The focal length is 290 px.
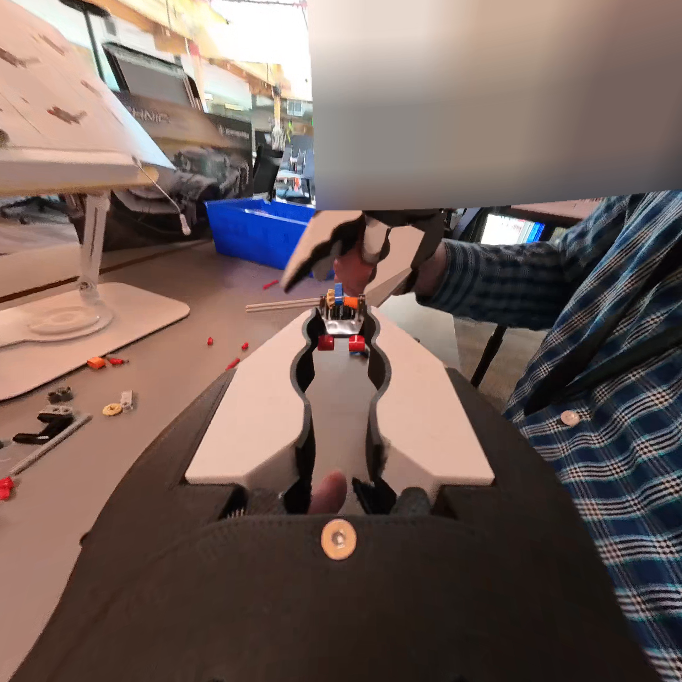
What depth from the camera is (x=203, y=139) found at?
2.038 feet

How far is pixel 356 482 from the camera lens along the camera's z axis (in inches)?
8.35

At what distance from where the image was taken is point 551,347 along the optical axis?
238 millimetres

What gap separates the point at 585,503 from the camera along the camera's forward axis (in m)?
0.160

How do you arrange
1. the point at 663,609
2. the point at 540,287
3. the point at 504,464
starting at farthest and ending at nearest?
the point at 540,287 > the point at 663,609 > the point at 504,464

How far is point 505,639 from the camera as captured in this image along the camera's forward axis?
0.039m

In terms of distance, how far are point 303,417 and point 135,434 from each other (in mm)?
227

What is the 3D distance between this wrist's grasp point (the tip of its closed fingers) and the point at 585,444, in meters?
0.172

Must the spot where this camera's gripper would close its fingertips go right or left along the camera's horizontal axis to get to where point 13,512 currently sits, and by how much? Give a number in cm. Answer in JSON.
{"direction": "left", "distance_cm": 20.1}

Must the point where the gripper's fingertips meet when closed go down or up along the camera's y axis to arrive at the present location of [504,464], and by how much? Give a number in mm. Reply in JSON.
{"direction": "down", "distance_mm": 44}

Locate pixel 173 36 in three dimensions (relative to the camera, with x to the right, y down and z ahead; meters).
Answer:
(-2.808, -5.091, 4.788)

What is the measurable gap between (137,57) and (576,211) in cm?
107.3

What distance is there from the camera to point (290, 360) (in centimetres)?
9.8

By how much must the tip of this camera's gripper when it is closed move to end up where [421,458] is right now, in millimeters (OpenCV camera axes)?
(19, 43, -85)

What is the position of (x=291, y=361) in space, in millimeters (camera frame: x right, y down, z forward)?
(-17, 7, 97)

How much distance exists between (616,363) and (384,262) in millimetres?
156

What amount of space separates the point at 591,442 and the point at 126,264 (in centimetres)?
67.4

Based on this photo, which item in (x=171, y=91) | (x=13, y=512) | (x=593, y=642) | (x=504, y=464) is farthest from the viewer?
(x=171, y=91)

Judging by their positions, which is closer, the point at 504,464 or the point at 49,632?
the point at 49,632

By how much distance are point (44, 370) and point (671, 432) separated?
462mm

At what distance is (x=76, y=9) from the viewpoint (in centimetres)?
274.1

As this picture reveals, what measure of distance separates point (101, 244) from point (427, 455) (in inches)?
18.11

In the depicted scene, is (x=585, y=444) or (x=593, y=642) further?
(x=585, y=444)

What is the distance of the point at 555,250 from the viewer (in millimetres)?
369

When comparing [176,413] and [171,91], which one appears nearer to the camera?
[176,413]

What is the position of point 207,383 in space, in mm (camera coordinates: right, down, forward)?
(-136, 43, 292)

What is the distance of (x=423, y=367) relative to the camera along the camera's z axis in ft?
0.310
